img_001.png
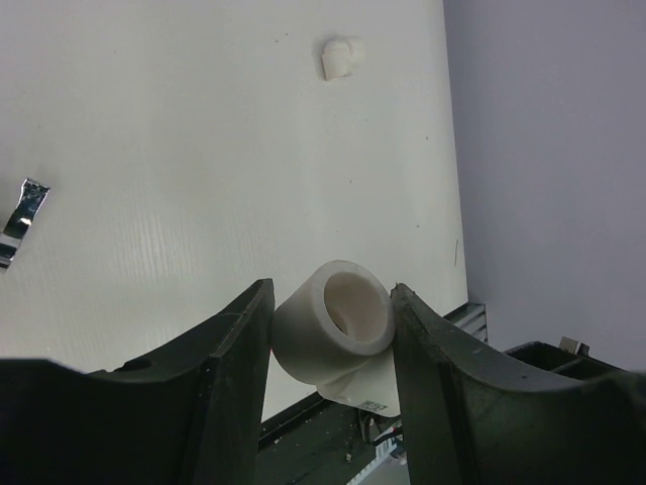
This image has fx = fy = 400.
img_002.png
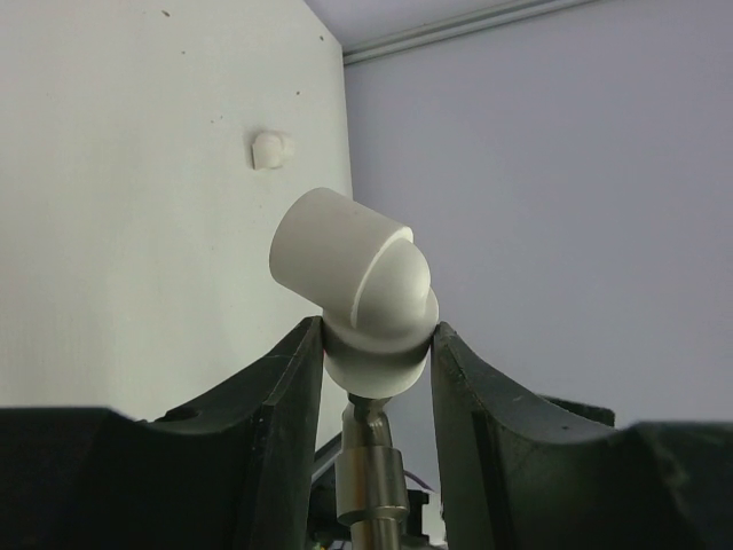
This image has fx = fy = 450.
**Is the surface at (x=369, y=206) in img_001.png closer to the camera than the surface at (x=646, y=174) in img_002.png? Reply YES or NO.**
YES

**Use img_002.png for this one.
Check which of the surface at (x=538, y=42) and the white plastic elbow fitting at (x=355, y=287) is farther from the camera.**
surface at (x=538, y=42)

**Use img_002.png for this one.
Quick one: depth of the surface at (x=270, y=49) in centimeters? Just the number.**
61.0

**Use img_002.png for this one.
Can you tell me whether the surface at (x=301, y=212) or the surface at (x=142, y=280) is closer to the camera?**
surface at (x=301, y=212)

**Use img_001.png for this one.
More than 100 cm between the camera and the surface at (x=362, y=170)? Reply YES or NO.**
NO

